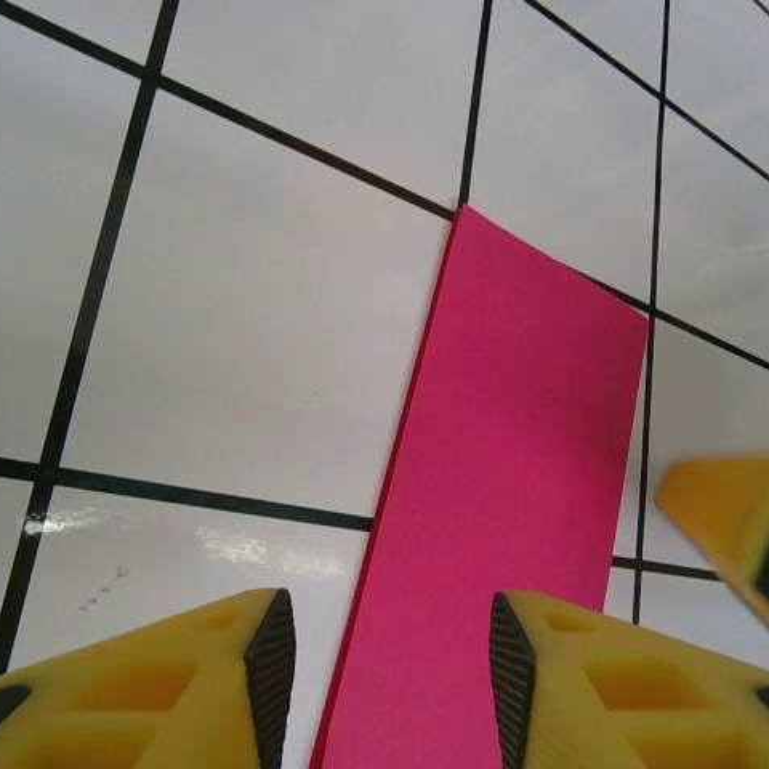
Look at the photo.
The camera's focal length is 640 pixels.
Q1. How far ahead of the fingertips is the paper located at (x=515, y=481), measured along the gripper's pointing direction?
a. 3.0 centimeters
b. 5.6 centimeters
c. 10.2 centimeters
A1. c

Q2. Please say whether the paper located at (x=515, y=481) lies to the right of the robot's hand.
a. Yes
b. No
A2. a

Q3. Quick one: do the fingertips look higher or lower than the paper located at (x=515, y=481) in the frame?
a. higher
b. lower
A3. b

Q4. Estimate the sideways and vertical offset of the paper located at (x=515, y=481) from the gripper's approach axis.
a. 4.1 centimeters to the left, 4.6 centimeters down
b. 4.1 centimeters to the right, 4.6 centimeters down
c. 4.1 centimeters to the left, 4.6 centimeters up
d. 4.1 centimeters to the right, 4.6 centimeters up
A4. b

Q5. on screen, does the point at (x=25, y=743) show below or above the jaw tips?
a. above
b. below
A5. b

